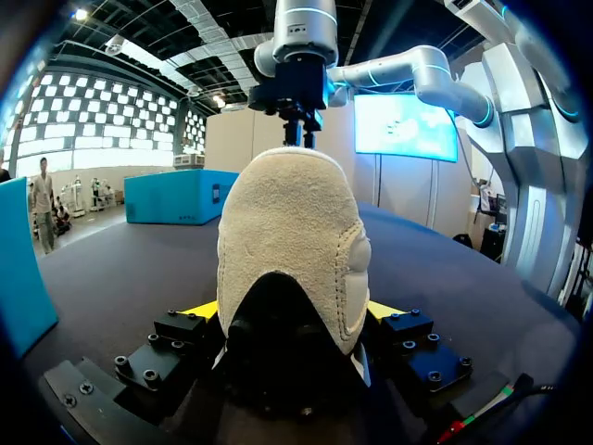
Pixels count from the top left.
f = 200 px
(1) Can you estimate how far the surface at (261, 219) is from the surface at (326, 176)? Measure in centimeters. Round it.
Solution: 3 cm
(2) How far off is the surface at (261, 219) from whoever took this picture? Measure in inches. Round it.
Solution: 3 in
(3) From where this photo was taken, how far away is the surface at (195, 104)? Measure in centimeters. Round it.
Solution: 591 cm
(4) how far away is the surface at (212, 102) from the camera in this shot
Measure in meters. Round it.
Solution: 6.00 m
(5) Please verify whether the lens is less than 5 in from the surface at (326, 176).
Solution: Yes
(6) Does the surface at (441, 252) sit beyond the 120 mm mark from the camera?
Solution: Yes
